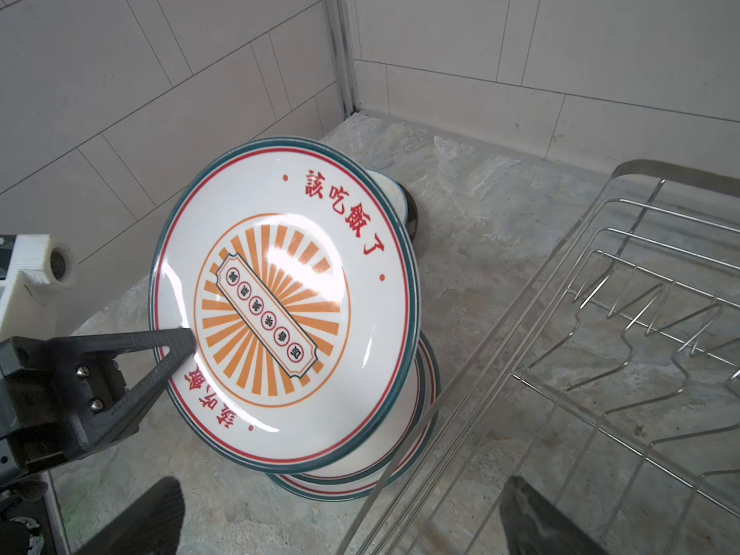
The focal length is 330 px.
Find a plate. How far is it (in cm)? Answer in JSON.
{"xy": [286, 273], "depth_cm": 20.1}
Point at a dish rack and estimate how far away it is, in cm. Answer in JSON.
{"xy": [618, 395], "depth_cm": 29.1}
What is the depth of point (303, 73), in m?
0.618
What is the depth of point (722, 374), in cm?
28.2
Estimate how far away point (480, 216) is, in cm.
44.2
